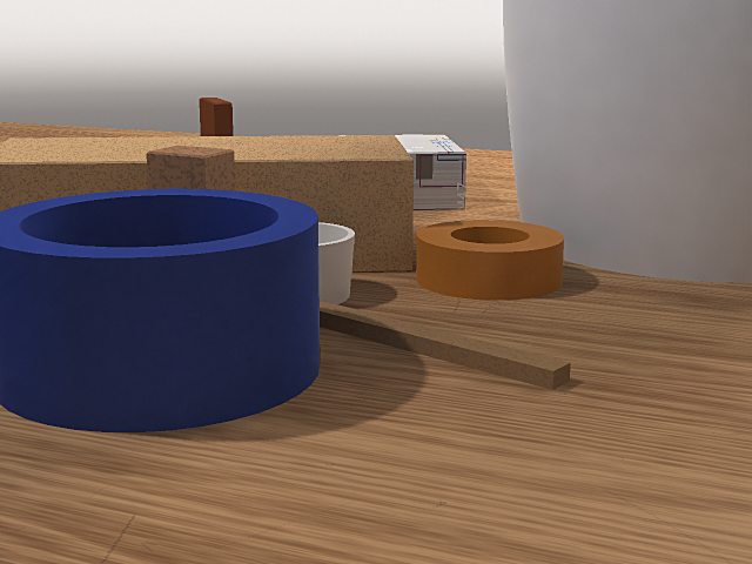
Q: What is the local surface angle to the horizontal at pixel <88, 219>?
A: ~90 degrees
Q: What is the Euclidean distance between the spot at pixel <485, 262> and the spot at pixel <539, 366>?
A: ~9.2 cm
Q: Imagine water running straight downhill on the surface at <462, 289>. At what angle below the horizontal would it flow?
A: ~90 degrees
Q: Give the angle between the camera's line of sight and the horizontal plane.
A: ~15 degrees
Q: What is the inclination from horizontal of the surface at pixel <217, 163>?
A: ~90 degrees
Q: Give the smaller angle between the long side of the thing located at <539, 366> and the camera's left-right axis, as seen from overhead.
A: ~40 degrees
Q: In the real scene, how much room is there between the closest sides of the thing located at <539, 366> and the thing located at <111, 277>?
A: ~1.4 cm
